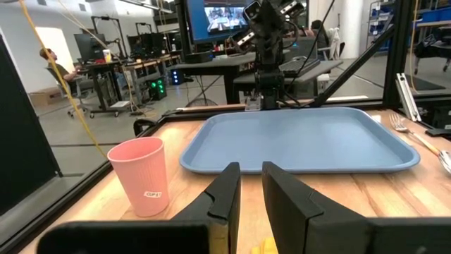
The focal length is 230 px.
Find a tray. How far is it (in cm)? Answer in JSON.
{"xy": [317, 140], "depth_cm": 53.6}
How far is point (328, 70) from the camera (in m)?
1.18
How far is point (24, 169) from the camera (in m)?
2.08
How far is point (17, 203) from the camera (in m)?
1.98
